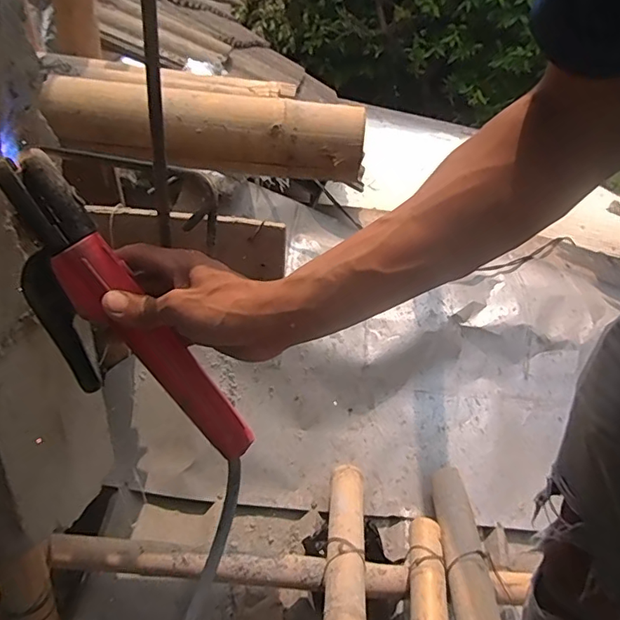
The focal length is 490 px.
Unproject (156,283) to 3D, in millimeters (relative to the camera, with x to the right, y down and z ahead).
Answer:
(-116, -20, 377)

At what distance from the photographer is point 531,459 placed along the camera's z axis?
1.43 metres

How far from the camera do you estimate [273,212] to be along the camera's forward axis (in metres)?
1.48

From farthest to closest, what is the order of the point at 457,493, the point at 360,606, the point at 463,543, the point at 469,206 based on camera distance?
the point at 457,493 → the point at 463,543 → the point at 360,606 → the point at 469,206

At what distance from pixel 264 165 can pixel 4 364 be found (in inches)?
15.91

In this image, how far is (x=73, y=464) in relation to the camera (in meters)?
0.50

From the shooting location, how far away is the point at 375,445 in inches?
55.78

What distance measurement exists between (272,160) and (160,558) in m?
0.94

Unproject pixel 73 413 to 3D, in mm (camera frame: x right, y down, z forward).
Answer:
(-231, 101, 491)

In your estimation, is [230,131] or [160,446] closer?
[230,131]

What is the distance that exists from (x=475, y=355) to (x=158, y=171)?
4.310 ft

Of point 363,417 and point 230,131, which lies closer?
point 230,131

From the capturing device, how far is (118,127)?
0.65 m

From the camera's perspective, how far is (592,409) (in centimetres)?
48.5

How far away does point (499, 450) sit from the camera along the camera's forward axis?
1429mm

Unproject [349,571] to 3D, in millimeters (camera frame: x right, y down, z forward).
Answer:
(85, 557, 1043)

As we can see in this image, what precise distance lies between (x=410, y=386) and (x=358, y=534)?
1.538 feet

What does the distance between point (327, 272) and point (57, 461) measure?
0.33 m

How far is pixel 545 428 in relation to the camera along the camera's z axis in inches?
57.28

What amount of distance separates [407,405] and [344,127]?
99.0 centimetres

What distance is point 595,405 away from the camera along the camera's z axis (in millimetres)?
481

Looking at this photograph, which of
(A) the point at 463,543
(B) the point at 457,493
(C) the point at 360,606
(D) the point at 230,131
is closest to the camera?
(D) the point at 230,131

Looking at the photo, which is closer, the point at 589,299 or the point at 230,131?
the point at 230,131
